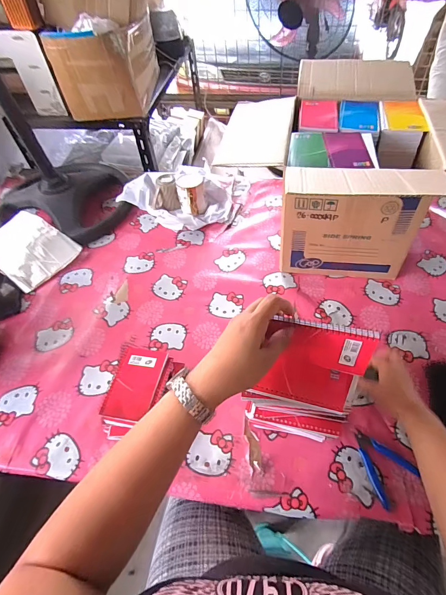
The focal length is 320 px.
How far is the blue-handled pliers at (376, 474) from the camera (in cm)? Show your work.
Edge pixels: (359, 433), (389, 510)
True size across the line of sight ≈ 14.0 cm
Size in the image = √((389 - 359)² + (510 - 433)²) = 83 px
Depth = focal length × true size / size in the image = 320 × 14.0 / 83 = 54.0 cm
